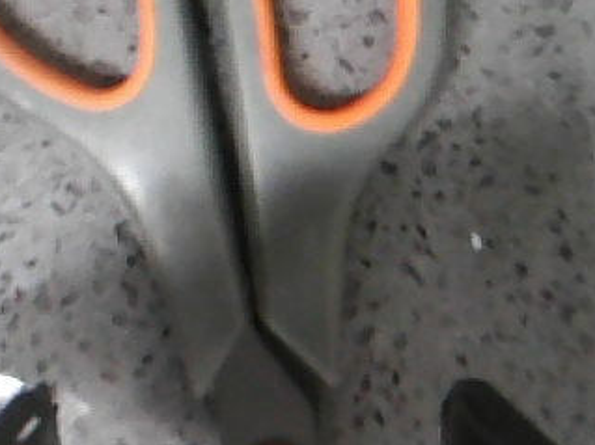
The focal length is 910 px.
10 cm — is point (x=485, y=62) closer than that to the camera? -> nope
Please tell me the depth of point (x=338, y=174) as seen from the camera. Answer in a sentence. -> It's roughly 14.0 cm from the lens.
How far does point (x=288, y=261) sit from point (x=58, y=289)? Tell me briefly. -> Estimated: 4.0 cm.
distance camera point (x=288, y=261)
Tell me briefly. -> Approximately 14.2 cm.
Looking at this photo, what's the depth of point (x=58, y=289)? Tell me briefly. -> Looks like 15.1 cm.
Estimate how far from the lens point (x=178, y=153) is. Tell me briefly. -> Somewhere near 13.9 cm.
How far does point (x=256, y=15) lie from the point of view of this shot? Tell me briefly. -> Depth: 13.8 cm.
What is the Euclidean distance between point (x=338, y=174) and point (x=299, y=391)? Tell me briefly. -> Roughly 3.5 cm.
